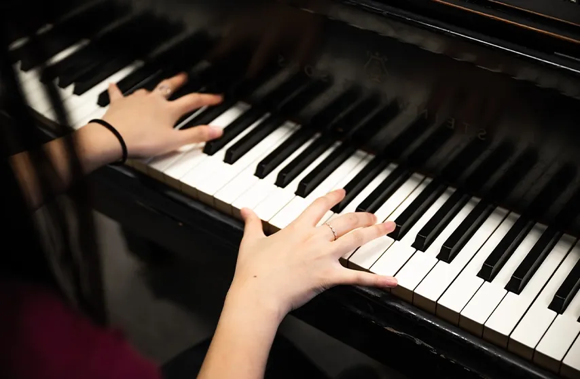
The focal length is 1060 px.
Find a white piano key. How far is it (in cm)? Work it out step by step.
Location: (470, 276)
Opposite edges: (443, 318), (511, 213)
Size in pixels = sqrt((511 - 443)^2 + (318 - 213)^2) = 125 px
Physical size: about 12.2 cm
Depth = focal length * physical size / size in pixels = 1060 * 12.2 / 125 = 103.5 cm
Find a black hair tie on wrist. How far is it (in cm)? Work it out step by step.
Location: (118, 137)
Opposite edges: (99, 118), (126, 160)
Size in pixels = sqrt((126 - 99)^2 + (160 - 118)^2) = 50 px
Physical size: about 5.8 cm
Depth = focal length * physical size / size in pixels = 1060 * 5.8 / 50 = 123.0 cm
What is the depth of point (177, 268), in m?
1.62
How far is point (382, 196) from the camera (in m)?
1.14
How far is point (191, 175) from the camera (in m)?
1.19
